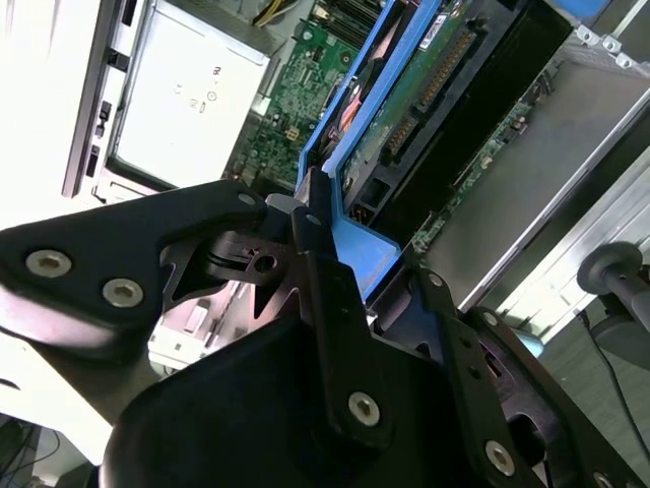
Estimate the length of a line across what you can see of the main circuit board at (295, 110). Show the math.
Physical span ≈ 16.1 cm
Endpoints: (263, 177), (332, 35)
Span in the image = √((332 − 263)² + (177 − 35)²) = 158 px
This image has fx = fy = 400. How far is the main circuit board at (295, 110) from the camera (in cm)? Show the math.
Depth = focal length × physical span ÷ span in the image = 400 × 16.1 ÷ 158 = 40.8 cm
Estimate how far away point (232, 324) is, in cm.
57.4
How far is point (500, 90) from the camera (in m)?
0.119
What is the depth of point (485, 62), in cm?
11.6
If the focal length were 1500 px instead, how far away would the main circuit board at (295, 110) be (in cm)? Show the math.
Depth = focal length × physical span ÷ span in the image = 1500 × 16.1 ÷ 158 = 152.8 cm
